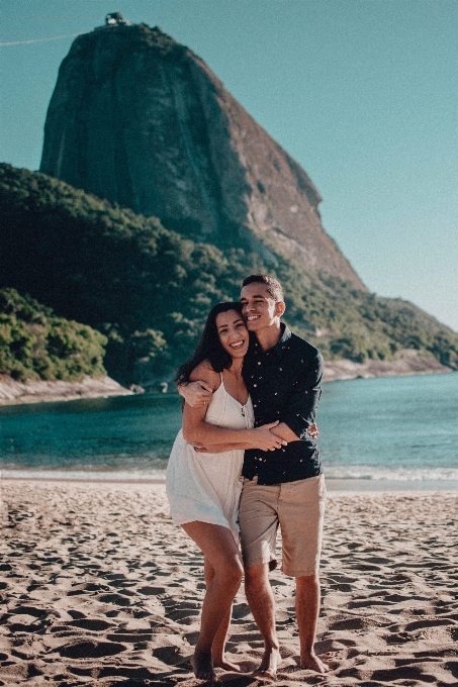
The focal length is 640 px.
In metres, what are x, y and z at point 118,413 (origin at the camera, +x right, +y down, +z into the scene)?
(-8.73, 5.56, 50.94)

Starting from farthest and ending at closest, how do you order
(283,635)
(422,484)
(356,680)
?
(422,484) > (283,635) > (356,680)

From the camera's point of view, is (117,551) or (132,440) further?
(132,440)

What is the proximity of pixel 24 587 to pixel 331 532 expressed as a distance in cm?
392

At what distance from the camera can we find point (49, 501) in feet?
36.8

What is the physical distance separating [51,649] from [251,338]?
2134 mm

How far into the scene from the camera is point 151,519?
9.15 m

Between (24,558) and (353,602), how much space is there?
332 centimetres

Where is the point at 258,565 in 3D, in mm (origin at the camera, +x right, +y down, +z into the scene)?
(147, 1110, 3219)

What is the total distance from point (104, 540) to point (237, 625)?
358 centimetres

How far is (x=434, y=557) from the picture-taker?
19.9 feet

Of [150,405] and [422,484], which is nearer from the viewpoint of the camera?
[422,484]

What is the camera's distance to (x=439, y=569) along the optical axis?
5496 mm

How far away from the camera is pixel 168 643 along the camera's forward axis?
3854 mm

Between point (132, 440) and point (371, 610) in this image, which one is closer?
point (371, 610)

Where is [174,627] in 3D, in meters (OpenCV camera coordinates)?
(-0.35, 1.83, 4.13)

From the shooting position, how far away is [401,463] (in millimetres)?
20656

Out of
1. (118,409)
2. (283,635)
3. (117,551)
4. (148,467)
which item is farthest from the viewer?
(118,409)

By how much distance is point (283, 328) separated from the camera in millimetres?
3631

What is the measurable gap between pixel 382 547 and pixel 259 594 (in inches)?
151

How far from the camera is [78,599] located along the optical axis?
4785mm

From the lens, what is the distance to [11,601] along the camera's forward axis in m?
4.68

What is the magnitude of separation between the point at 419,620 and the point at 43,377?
74.7m
